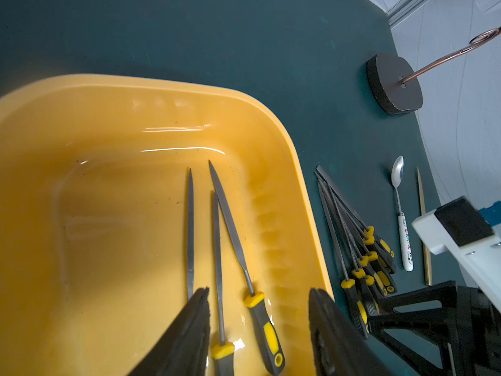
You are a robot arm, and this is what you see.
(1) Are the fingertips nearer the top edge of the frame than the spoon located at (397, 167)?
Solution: No.
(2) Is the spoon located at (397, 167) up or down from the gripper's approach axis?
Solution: Down.
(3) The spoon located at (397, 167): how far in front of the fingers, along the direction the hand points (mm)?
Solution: 276 mm.
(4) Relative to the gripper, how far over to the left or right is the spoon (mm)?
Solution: Right: 235 mm.
